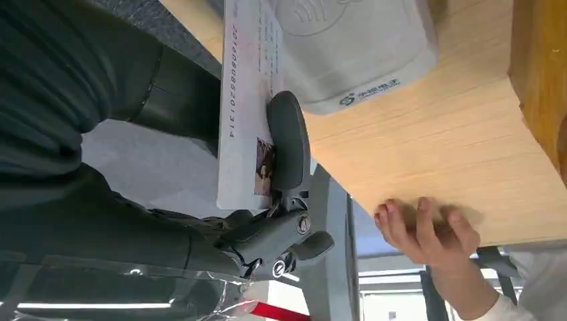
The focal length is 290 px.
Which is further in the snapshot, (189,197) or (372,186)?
(189,197)

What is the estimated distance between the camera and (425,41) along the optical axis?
5.50 inches

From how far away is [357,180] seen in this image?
1.039ft

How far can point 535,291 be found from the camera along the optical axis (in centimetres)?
66.7

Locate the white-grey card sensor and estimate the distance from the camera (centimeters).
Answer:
(354,47), 14.4 centimeters

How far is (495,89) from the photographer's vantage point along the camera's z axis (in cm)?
19.8

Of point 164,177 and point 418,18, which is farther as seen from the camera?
point 164,177

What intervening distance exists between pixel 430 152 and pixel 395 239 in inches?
5.82

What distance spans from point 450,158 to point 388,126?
0.274ft

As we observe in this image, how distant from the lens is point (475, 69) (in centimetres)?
18.4

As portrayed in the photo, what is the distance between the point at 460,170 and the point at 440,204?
0.085 m

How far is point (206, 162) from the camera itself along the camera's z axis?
1.793 m

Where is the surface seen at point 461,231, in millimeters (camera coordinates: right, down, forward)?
(221, 86, 357)

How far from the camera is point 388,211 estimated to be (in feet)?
1.183

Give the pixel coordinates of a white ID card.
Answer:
[246, 100]

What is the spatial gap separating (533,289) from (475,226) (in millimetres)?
455

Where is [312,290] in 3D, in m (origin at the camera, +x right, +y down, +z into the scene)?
(0.114, 0.511, 1.149)

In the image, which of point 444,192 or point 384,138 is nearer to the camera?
point 384,138

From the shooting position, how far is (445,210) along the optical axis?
0.368 meters
